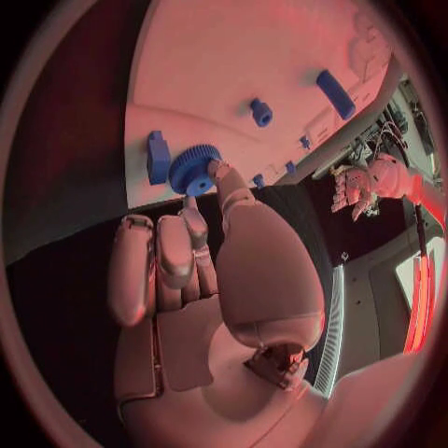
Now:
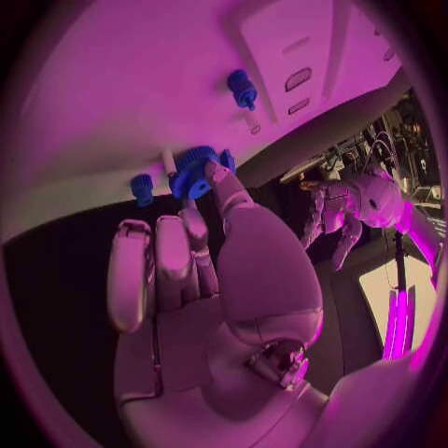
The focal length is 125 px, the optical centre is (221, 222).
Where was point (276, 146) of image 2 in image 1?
[312, 153]
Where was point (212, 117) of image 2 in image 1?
[291, 149]
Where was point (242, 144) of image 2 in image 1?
[297, 157]
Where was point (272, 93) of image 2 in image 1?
[313, 139]
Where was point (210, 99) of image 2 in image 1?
[293, 144]
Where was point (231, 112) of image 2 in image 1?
[297, 146]
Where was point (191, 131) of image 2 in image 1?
[284, 155]
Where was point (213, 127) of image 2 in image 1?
[290, 153]
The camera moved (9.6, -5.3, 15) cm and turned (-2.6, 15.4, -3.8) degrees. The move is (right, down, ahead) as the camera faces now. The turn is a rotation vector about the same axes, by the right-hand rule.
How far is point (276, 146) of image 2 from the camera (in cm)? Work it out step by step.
Same point in image 1: (312, 153)
Lens distortion: too large to triangulate
Depth by eye ≈ 19.2 cm
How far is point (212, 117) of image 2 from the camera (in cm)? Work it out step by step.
Same point in image 1: (291, 149)
Lens distortion: too large to triangulate
Depth by eye ≈ 8.5 cm
